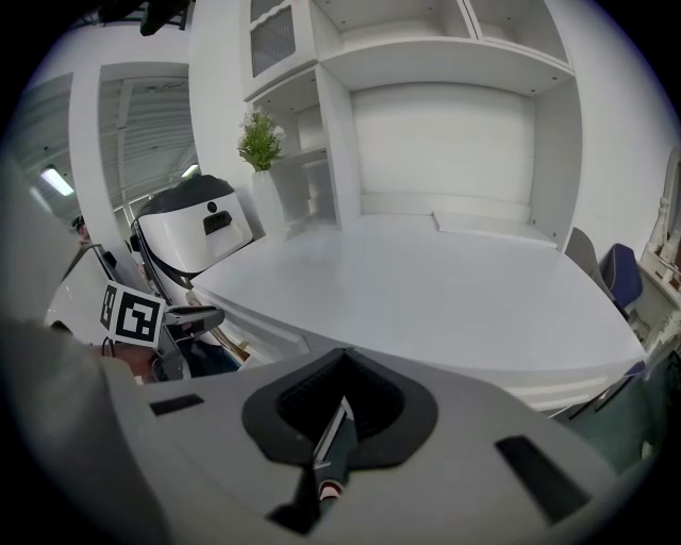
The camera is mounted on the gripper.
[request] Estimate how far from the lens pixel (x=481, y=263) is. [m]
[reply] Looking through the camera, pixel (x=481, y=263) is about 0.250 m away.
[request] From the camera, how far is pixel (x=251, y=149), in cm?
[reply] Pixel (x=251, y=149) sits 32.1 cm from the camera.
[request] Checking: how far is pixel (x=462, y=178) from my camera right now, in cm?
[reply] The estimated depth of pixel (x=462, y=178) from the camera is 45.8 cm.
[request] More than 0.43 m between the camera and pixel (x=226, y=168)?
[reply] Yes
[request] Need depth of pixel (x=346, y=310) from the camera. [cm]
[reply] From the viewpoint of this photo, pixel (x=346, y=310) is 20.1 cm away.
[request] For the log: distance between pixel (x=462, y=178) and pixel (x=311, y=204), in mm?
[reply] distance from pixel (x=462, y=178) to pixel (x=311, y=204) is roughly 656 mm
